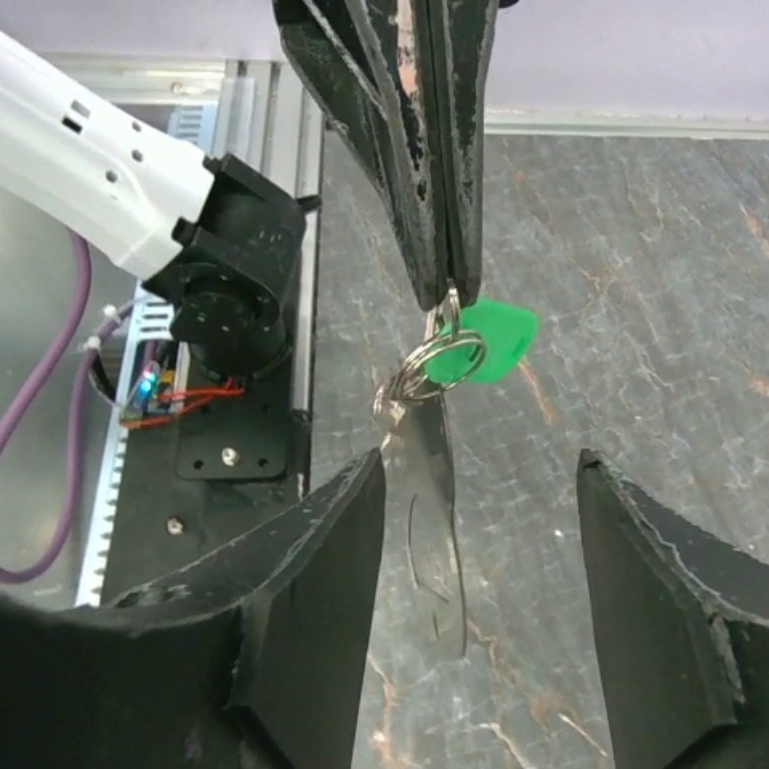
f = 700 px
how far is the hand from the green key at the finger tips -> 0.034 m
